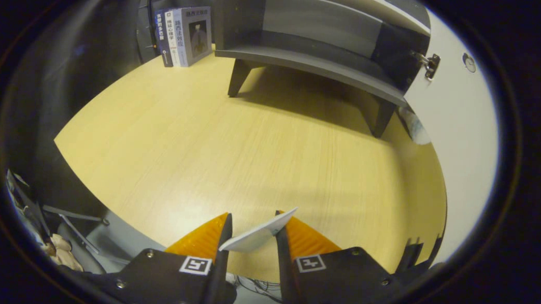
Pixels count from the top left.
For this image, determine the depth of the wooden table at (230, 139). (Unit: mm) Number only. If something is missing from the image, reply "none".
Answer: 260
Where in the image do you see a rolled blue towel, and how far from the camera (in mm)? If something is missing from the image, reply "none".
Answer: none
